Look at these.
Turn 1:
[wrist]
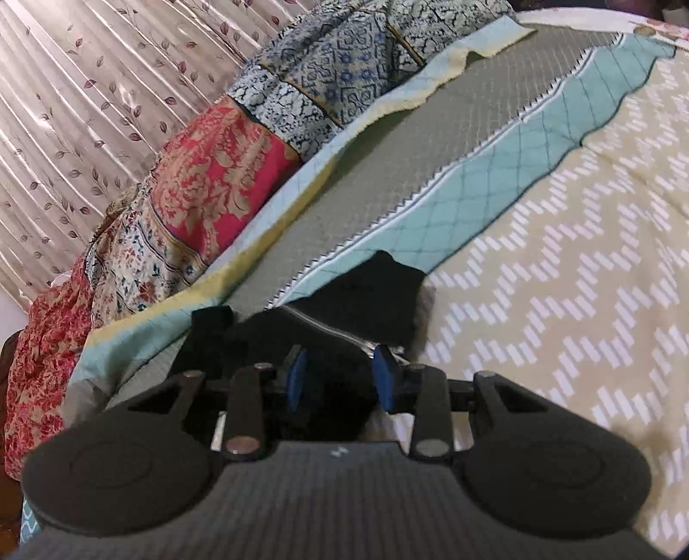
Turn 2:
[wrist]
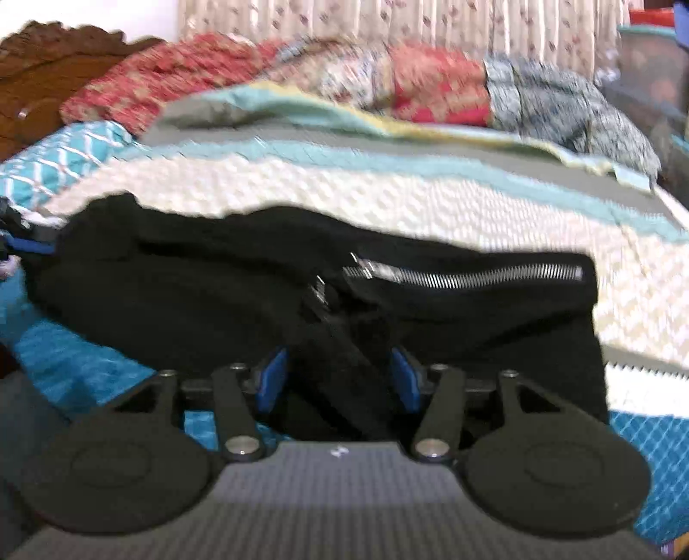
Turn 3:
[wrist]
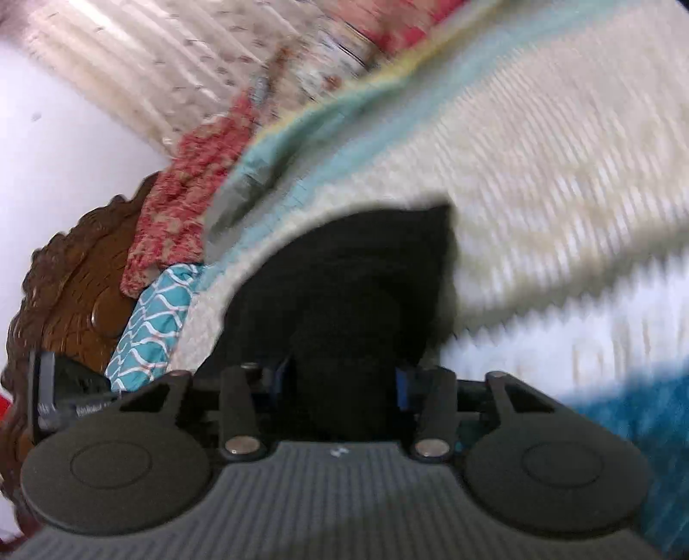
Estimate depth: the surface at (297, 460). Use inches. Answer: 2.1 inches
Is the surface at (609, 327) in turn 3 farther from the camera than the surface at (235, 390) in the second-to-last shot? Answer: yep
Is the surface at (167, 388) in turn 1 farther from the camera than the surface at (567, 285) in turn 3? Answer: nope
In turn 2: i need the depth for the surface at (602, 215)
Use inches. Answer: 14.2 inches
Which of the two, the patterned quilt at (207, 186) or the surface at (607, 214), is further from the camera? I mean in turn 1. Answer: the patterned quilt at (207, 186)
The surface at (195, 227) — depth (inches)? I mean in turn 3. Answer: 38.8 inches
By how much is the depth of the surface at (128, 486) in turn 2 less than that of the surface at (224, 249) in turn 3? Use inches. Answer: 33.2 inches
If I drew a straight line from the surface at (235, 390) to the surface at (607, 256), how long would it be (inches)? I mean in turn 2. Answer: 15.8 inches
